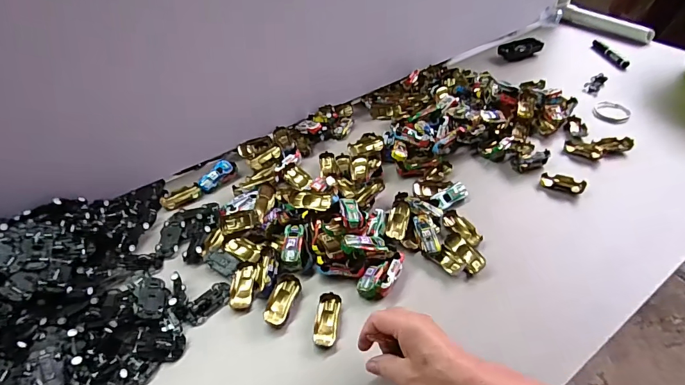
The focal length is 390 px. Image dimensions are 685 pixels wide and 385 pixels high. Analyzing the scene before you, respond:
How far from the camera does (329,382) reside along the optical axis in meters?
0.43

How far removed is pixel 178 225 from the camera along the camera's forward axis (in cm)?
56.8

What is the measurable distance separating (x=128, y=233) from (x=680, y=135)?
3.067 feet

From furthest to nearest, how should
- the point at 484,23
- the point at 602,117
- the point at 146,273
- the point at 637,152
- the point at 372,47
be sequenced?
the point at 372,47 → the point at 484,23 → the point at 602,117 → the point at 637,152 → the point at 146,273

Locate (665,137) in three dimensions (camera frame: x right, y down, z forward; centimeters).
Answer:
(55.7, -9.5, 66.5)

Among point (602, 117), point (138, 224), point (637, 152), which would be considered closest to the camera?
point (138, 224)

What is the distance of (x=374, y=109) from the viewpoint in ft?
2.57

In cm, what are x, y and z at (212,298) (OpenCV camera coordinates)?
(-16.8, 13.6, 49.7)

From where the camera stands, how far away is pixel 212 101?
1305 mm

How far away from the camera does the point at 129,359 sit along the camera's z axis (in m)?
0.44

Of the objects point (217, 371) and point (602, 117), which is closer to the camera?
point (217, 371)

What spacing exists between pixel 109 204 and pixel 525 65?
2.955 ft

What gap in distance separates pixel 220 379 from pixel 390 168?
1.323ft

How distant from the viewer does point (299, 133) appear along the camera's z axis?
29.03 inches

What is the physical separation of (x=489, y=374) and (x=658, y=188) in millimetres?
494

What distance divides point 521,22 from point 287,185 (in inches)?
33.39

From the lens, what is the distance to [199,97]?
4.238 feet

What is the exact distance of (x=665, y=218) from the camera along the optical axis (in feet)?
1.87

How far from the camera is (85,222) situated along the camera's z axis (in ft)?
1.74

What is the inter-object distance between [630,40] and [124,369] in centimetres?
121.8

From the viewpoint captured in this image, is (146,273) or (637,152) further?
(637,152)

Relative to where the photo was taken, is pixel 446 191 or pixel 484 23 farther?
pixel 484 23

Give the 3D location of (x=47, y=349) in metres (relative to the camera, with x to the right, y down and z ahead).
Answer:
(-0.328, 0.174, 0.428)
